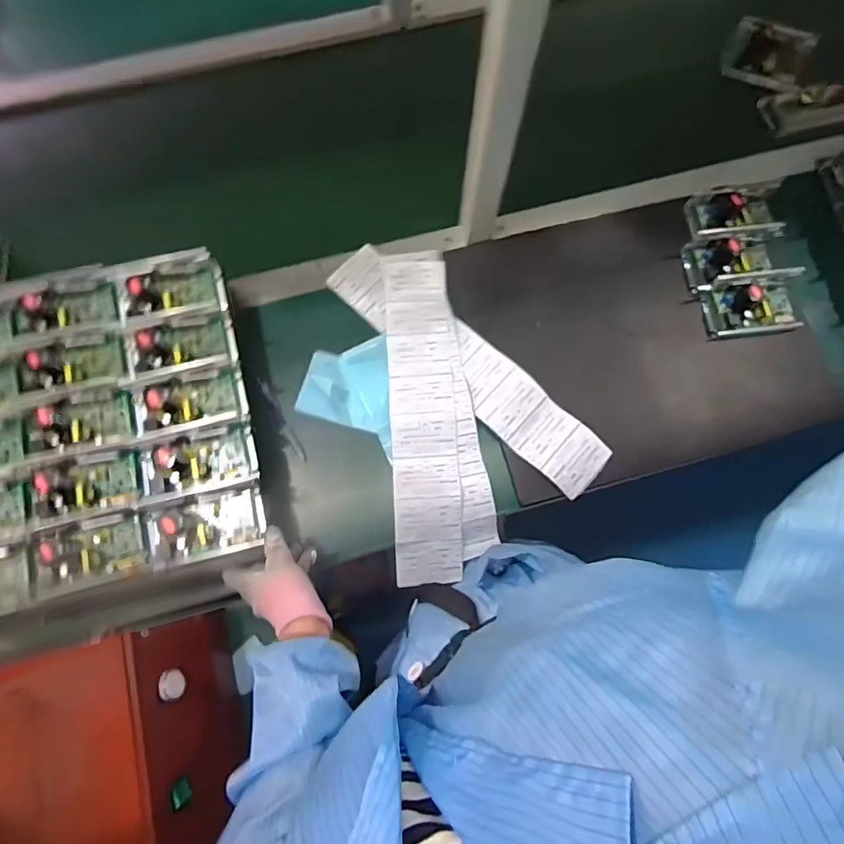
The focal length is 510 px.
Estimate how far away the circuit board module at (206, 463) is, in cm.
62.4
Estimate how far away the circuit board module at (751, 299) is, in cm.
75.7
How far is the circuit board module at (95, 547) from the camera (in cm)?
59.6
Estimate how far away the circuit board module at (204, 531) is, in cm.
60.4
